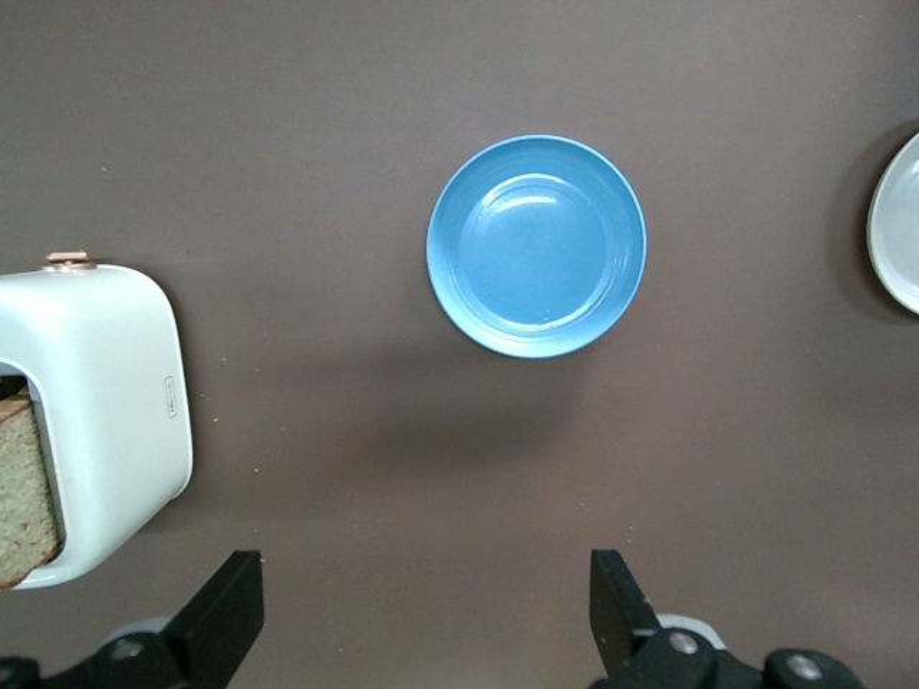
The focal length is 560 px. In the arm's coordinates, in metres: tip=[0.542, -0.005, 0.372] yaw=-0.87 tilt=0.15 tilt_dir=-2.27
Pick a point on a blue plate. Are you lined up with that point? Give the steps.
Blue plate: at (537, 244)
Where the gripper would land: (442, 322)
Error right in the image ≈ 0.090 m
Error up in the image ≈ 0.072 m
Image right, in the arm's axes = (cos(yaw), sin(yaw)) = (cos(-0.87), sin(-0.87)) = (0.645, -0.764)
Image up, in the arm's axes = (-sin(yaw), cos(yaw)) = (0.764, 0.645)
Move = error right × image right + error up × image up = 0.090 × (0.645, -0.764) + 0.072 × (0.764, 0.645) = (0.113, -0.022) m
New position = tip + move = (0.542, -0.005) + (0.113, -0.022) = (0.655, -0.027) m
Length of the move = √(0.113² + (-0.022)²) = 0.115 m
Lined up (within 0.02 m)? 0.115 ≥ 0.02, so no
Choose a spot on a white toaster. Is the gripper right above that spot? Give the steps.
White toaster: at (88, 329)
Where the gripper would land: (442, 322)
Error right in the image ≈ -0.251 m
Error up in the image ≈ 0.026 m
Image right, in the arm's axes = (cos(yaw), sin(yaw)) = (cos(-0.87), sin(-0.87)) = (0.645, -0.764)
Image up, in the arm's axes = (-sin(yaw), cos(yaw)) = (0.764, 0.645)
Move = error right × image right + error up × image up = -0.251 × (0.645, -0.764) + 0.026 × (0.764, 0.645) = (-0.142, 0.209) m
New position = tip + move = (0.542, -0.005) + (-0.142, 0.209) = (0.400, 0.204) m
Length of the move = √((-0.142)² + 0.209²) = 0.253 m
Lined up (within 0.02 m)? 0.253 ≥ 0.02, so no
